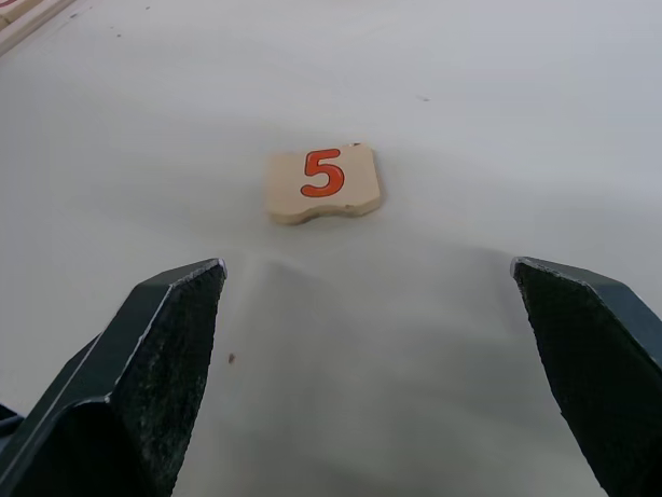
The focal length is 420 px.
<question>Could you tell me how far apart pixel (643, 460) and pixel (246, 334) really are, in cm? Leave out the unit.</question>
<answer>8.0</answer>
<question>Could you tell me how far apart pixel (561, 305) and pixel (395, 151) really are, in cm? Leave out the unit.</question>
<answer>7.3</answer>
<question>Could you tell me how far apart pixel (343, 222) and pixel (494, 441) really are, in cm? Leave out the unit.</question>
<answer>6.6</answer>
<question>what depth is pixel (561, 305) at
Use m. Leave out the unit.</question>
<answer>0.080</answer>
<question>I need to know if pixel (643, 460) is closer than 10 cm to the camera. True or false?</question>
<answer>true</answer>
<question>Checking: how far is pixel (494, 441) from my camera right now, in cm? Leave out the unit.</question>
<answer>8.2</answer>
